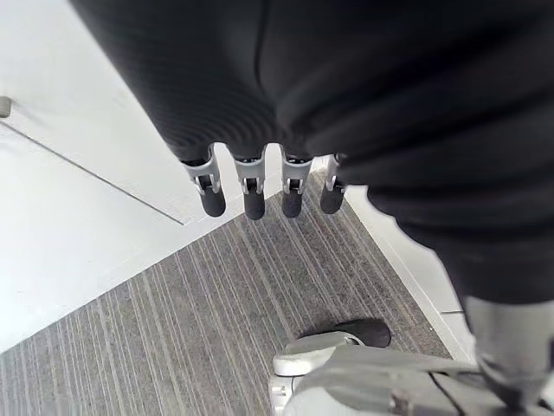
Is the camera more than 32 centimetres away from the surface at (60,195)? yes
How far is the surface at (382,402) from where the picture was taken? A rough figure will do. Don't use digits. fifteen centimetres
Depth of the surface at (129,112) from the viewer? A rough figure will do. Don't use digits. thirty-seven centimetres
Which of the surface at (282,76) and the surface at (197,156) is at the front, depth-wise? the surface at (282,76)
